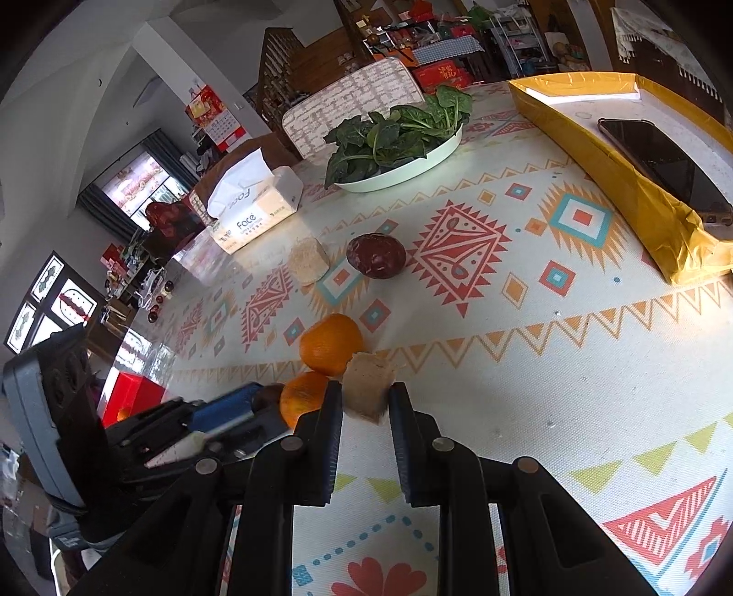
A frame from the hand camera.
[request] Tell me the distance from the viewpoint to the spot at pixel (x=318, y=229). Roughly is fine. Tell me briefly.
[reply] Roughly 30 centimetres from the viewpoint.
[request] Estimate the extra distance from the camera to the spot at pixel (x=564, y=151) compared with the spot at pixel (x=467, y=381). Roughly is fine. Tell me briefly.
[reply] 5 centimetres, approximately.
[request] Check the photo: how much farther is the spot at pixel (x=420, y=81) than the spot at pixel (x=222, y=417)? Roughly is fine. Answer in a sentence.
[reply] The spot at pixel (x=420, y=81) sits 127 centimetres further back.
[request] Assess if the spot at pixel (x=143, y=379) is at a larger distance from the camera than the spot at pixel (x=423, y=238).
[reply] Yes.
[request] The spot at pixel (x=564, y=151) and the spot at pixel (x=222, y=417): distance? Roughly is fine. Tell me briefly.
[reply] roughly 34 centimetres
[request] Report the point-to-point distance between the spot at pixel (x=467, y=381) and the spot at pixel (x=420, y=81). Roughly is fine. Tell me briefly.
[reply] Roughly 214 centimetres in a straight line.
